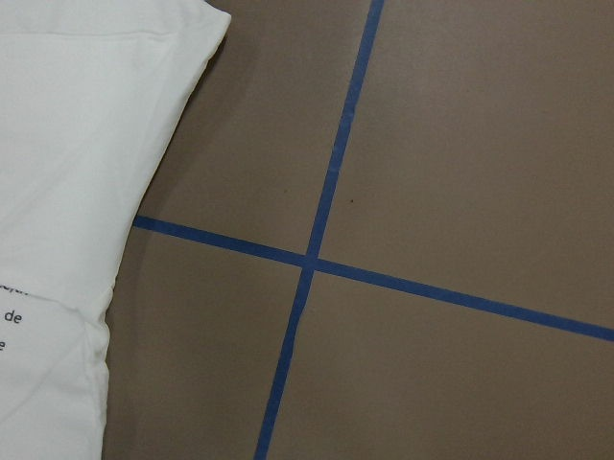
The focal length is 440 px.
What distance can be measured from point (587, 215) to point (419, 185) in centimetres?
14.1

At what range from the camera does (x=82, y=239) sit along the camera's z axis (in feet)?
1.149

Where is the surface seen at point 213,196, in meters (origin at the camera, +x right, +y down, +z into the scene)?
(-0.076, -0.025, 0.355)

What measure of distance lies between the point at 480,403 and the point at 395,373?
7.4 centimetres

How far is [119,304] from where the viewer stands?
35.5 cm

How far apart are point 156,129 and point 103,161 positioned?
5.0 centimetres

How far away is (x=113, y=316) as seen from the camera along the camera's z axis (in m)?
0.355

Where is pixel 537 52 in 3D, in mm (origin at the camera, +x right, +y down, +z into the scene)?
(187, -144, 361)

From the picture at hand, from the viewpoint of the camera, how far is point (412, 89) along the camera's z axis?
358 mm

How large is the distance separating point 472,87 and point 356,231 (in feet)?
0.492

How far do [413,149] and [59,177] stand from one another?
28.3cm

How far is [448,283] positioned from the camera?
1.183ft

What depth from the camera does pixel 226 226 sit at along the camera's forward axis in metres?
0.356

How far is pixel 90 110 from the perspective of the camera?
0.351 metres

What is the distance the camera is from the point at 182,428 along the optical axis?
0.356 meters

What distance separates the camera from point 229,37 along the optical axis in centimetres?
35.4

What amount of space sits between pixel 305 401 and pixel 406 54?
292 mm

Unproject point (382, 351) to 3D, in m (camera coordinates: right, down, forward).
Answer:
(0.060, 0.100, 0.360)
